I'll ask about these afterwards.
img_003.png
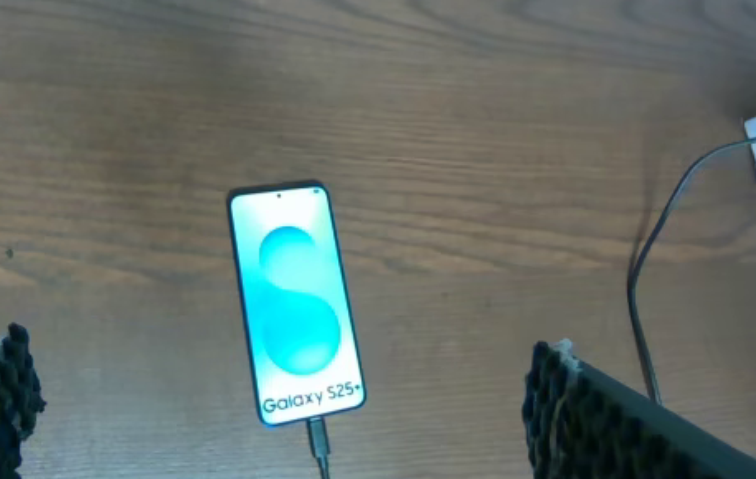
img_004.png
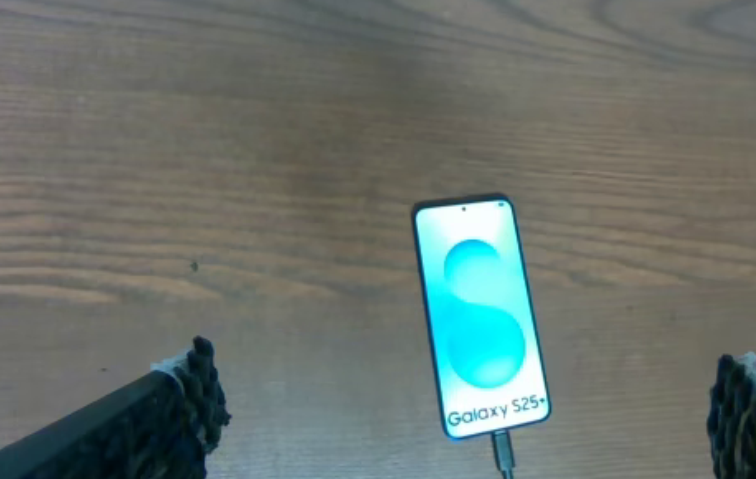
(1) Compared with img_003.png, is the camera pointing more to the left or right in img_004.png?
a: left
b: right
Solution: a
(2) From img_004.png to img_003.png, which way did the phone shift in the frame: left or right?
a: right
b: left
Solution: b
